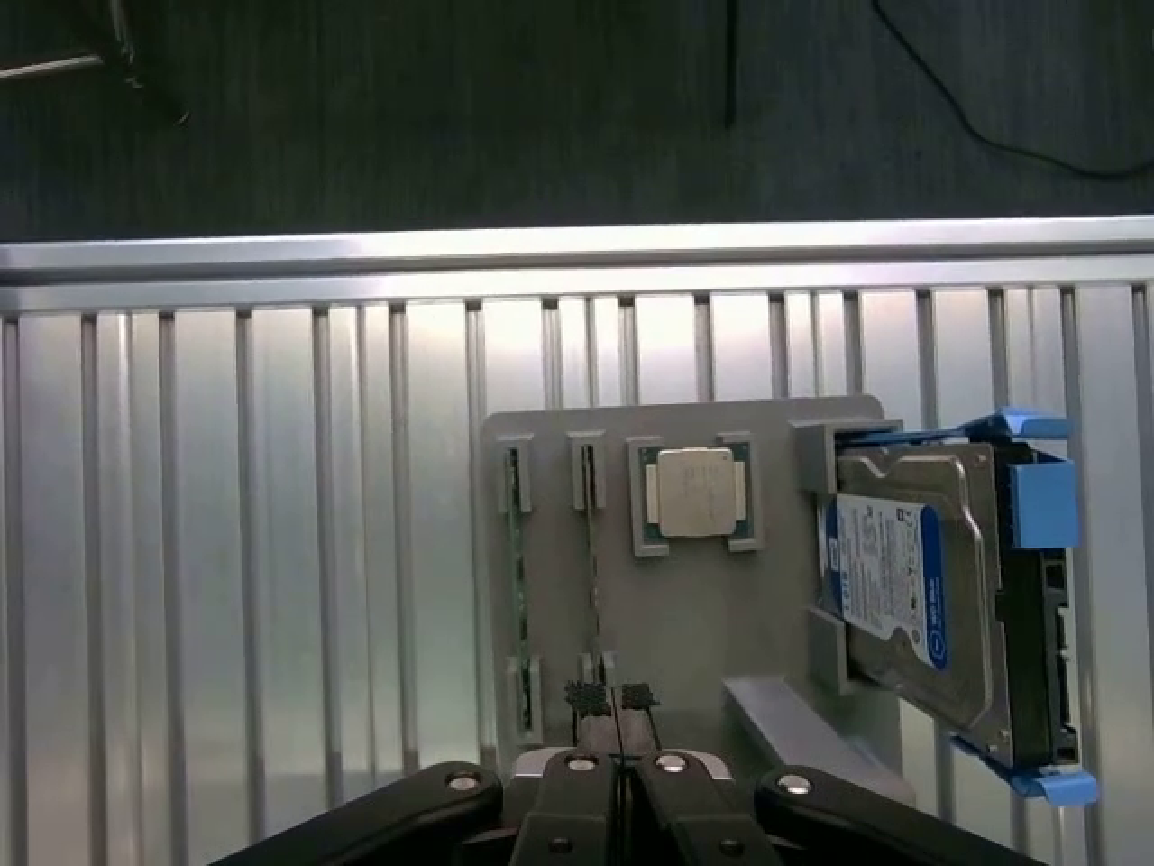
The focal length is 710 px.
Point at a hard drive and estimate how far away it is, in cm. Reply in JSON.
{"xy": [951, 612], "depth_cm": 24.2}
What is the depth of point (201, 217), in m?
1.209
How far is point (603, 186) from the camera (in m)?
1.247
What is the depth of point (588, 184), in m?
1.246
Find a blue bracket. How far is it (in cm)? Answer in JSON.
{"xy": [1055, 785], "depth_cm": 20.6}
